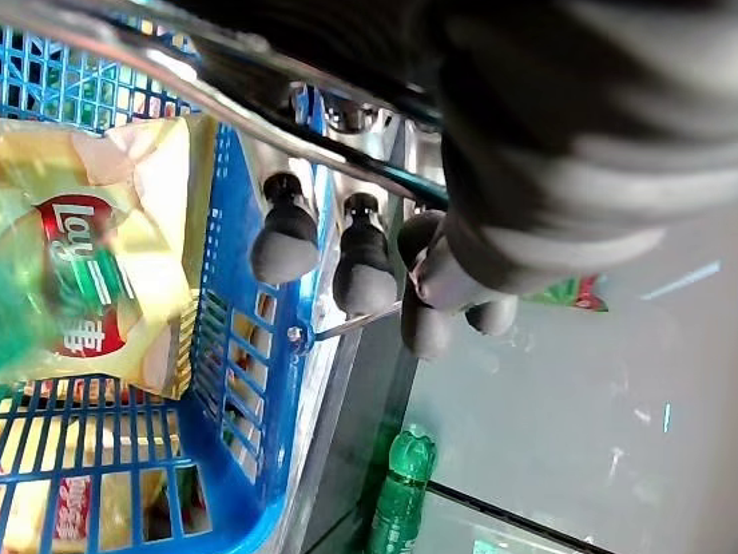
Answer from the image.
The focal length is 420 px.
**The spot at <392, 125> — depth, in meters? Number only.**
0.123

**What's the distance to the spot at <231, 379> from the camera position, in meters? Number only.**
0.265

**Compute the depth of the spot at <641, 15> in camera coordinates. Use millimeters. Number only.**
45

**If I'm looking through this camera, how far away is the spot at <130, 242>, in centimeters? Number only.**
28.4

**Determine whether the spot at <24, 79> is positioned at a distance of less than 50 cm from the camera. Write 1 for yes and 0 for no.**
1

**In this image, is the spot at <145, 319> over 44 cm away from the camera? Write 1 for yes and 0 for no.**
0

